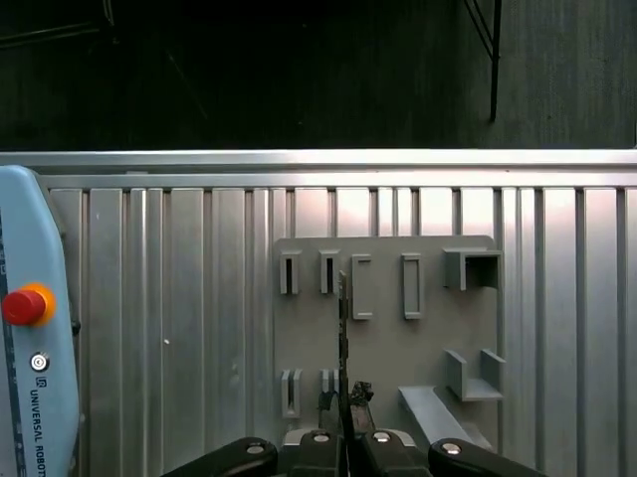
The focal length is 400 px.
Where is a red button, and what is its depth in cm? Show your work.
Location: (23, 305)
Edge pixels: (23, 290), (23, 325)
Size in the image = 325 - 290 = 35 px
True size ≈ 2.8 cm
Distance from the camera = focal length × true size / size in the image = 400 × 2.8 / 35 = 32.0 cm
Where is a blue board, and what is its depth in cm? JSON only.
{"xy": [38, 399], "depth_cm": 33.8}
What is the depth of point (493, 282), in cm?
34.3
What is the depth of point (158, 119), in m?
1.211
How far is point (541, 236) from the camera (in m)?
0.376
